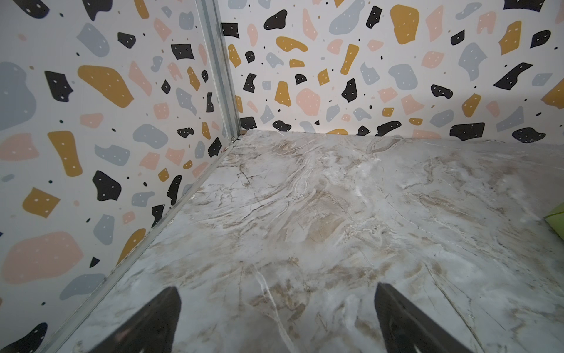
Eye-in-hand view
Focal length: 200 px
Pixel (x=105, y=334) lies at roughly 7in from the camera.
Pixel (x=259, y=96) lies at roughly 19in from the camera.
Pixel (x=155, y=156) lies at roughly 13in from the camera.
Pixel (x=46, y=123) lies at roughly 8in from the camera.
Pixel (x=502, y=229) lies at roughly 9in from the camera.
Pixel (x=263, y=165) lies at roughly 15in from the camera.
